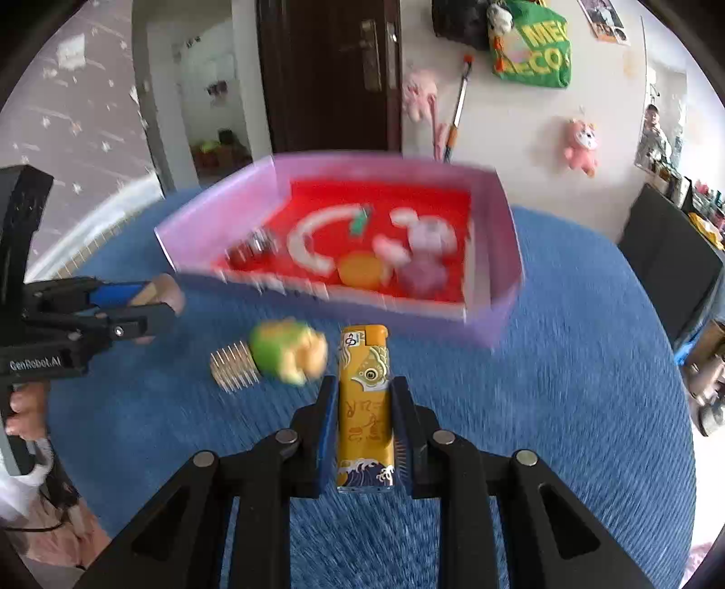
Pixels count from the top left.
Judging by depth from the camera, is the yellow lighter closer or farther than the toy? closer
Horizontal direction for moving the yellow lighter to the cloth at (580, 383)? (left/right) right
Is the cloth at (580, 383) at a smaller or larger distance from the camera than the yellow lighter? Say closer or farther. farther
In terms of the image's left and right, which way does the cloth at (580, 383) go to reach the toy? left
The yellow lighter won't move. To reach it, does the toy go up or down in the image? down
